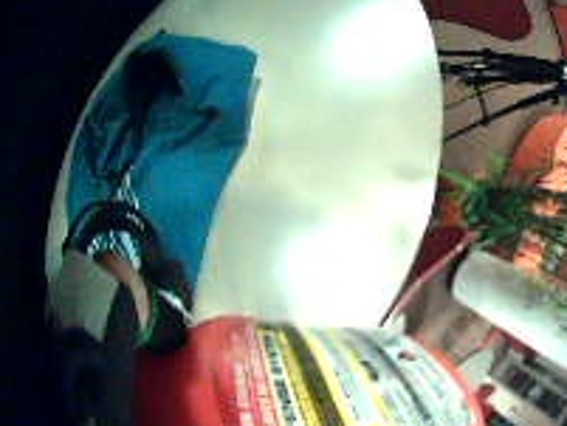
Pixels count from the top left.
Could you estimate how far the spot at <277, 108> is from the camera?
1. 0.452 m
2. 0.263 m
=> 2
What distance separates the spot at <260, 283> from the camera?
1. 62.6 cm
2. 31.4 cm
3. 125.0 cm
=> 2
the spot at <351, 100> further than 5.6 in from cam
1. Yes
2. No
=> 1
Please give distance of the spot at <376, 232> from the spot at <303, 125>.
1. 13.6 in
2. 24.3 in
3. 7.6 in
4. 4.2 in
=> 3
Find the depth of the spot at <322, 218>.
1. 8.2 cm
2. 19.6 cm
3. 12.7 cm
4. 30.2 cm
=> 4
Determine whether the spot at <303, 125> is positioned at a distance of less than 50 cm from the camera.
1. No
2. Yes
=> 2
